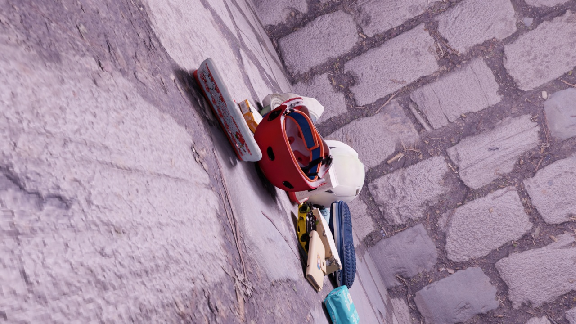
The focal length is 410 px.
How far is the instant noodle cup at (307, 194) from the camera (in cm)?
114.3
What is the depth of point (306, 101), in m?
1.349
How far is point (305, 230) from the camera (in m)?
1.006
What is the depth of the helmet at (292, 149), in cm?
95.4
